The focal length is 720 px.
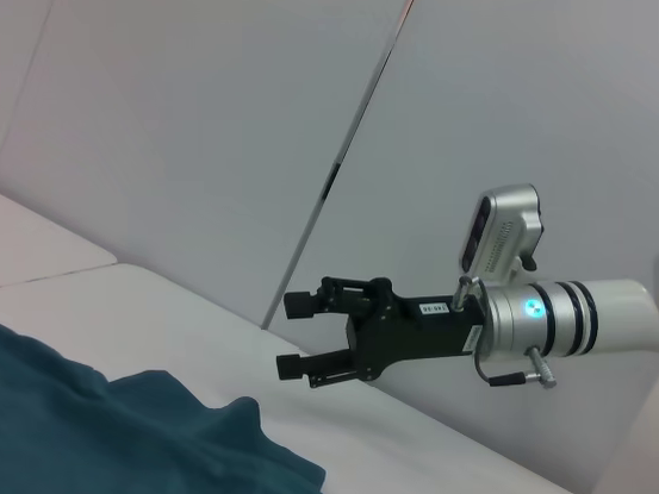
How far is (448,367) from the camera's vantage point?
77.5 cm

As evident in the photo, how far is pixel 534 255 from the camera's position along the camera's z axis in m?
0.721

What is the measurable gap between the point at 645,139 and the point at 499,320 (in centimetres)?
26.5

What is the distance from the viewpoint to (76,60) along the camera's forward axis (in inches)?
32.40

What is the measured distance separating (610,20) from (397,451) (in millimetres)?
436

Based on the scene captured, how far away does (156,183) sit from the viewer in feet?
2.685

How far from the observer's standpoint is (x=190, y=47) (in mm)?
786

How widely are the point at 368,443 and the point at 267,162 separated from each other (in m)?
0.317

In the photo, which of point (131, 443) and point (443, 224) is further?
point (443, 224)

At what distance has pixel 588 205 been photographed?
0.704 metres

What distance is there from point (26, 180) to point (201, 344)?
1.104 feet

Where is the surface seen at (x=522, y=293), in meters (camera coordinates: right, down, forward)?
(0.146, 0.035, 0.554)

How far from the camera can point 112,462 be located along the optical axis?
0.426m

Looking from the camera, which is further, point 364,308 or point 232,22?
point 232,22

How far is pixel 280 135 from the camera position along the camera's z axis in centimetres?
77.2

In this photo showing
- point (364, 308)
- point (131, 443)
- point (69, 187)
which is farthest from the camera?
point (69, 187)

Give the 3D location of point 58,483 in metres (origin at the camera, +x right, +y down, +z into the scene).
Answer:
(-0.146, 0.128, 0.390)

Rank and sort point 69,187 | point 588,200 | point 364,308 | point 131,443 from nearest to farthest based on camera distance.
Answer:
point 131,443
point 364,308
point 588,200
point 69,187

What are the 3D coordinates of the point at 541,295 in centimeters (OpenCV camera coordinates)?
(16.0, 3.7, 55.4)

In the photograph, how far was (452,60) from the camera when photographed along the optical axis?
716 mm

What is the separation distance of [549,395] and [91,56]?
0.618 m

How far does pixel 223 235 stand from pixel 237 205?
0.038m

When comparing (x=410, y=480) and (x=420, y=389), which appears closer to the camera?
(x=410, y=480)
